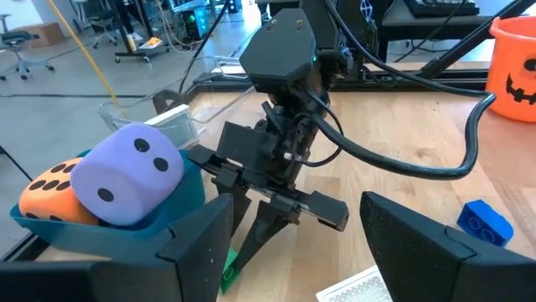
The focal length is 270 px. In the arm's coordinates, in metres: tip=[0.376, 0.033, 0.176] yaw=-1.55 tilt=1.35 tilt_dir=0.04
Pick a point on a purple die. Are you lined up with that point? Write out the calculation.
Purple die: pixel (127, 175)
Where the gripper would land, going straight down: below the image
Offset right in the image: about -0.146 m
Offset up in the image: about 0.114 m
Image right, in the arm's axes = (cos(yaw), sin(yaw)) = (cos(-1.55), sin(-1.55)) = (0.021, -1.000)
Image up, in the arm's axes = (-sin(yaw), cos(yaw)) = (1.000, 0.021)
Move = offset right * image right + offset up * image up = -0.146 * (0.021, -1.000) + 0.114 * (1.000, 0.021) = (0.111, 0.148) m
Goal = tip + move = (0.376, 0.033) + (0.111, 0.148) = (0.487, 0.181) m
Length of the move = sqrt(0.111^2 + 0.148^2) = 0.185 m
Lined up (within 0.02 m)? 0.185 >= 0.02, so no
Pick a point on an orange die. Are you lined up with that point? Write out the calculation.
Orange die: pixel (48, 201)
Where the gripper would land, going straight down: below the image
Offset right in the image: about -0.245 m
Offset up in the image: about 0.122 m
Image right, in the arm's axes = (cos(yaw), sin(yaw)) = (cos(-1.55), sin(-1.55)) = (0.021, -1.000)
Image up, in the arm's axes = (-sin(yaw), cos(yaw)) = (1.000, 0.021)
Move = offset right * image right + offset up * image up = -0.245 * (0.021, -1.000) + 0.122 * (1.000, 0.021) = (0.117, 0.248) m
Goal = tip + move = (0.376, 0.033) + (0.117, 0.248) = (0.493, 0.281) m
Length of the move = sqrt(0.117^2 + 0.248^2) = 0.274 m
Lined up (within 0.02 m)? 0.274 >= 0.02, so no
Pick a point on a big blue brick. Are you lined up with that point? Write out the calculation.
Big blue brick: pixel (481, 221)
Where the gripper would land, going straight down: below the image
Offset right in the image: about 0.186 m
Offset up in the image: about 0.103 m
Image right, in the arm's axes = (cos(yaw), sin(yaw)) = (cos(-1.55), sin(-1.55)) = (0.021, -1.000)
Image up, in the arm's axes = (-sin(yaw), cos(yaw)) = (1.000, 0.021)
Move = offset right * image right + offset up * image up = 0.186 * (0.021, -1.000) + 0.103 * (1.000, 0.021) = (0.107, -0.184) m
Goal = tip + move = (0.376, 0.033) + (0.107, -0.184) = (0.483, -0.151) m
Length of the move = sqrt(0.107^2 + (-0.184)^2) = 0.213 m
Lined up (within 0.02 m)? 0.213 >= 0.02, so no
